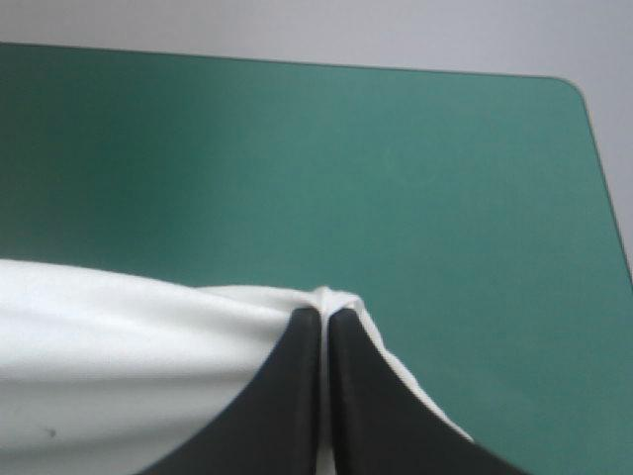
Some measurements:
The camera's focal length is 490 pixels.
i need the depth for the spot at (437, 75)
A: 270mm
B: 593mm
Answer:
B
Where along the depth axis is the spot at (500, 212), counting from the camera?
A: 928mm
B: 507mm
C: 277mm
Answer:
B
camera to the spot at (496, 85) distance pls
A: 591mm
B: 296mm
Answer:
A
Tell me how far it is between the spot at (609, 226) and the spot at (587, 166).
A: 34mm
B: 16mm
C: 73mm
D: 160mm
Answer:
C
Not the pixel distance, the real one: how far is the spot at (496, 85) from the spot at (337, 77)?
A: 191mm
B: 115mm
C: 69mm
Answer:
A
